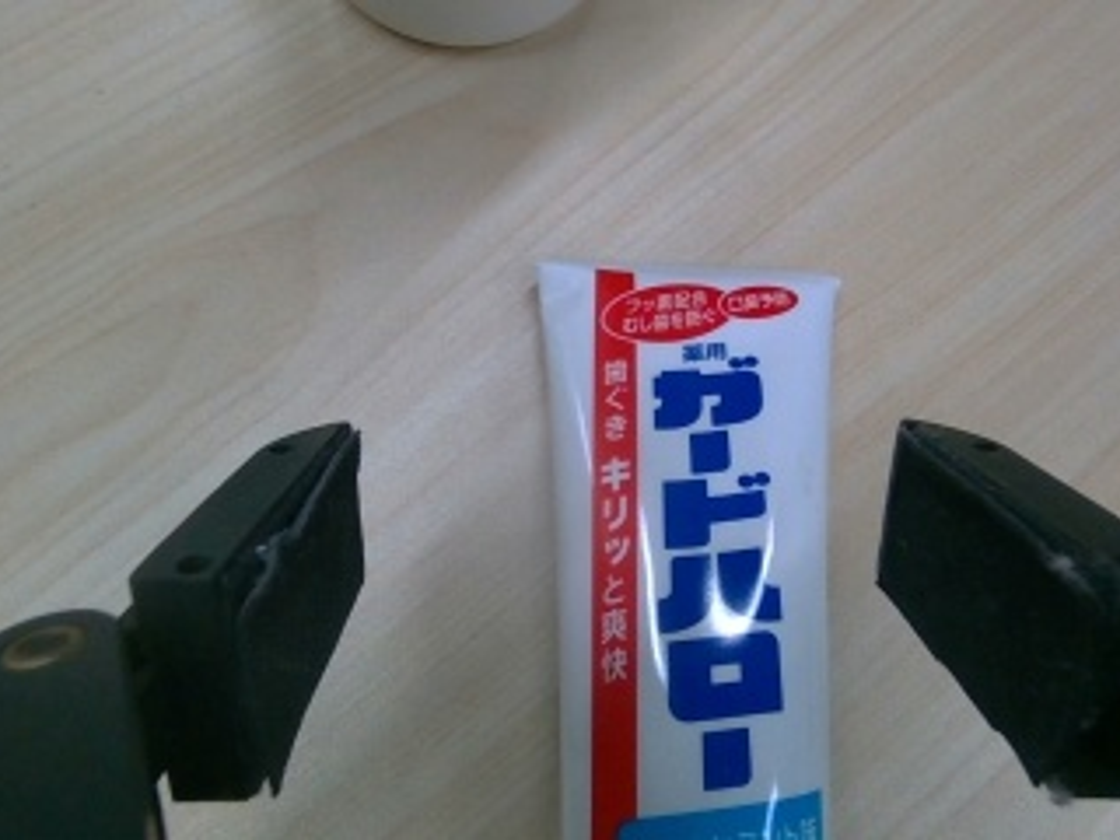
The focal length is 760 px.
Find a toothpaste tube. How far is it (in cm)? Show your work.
Position in the image: (687, 348)
Endpoints: (561, 551), (824, 551)
Size in pixels = 824 - 561 = 263 px
Real size ≈ 4.4 cm
Distance from the camera = focal length * real size / size in pixels = 760 * 4.4 / 263 = 12.7 cm
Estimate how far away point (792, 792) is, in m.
0.111
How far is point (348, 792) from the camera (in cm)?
13.9
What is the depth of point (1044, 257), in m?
0.173
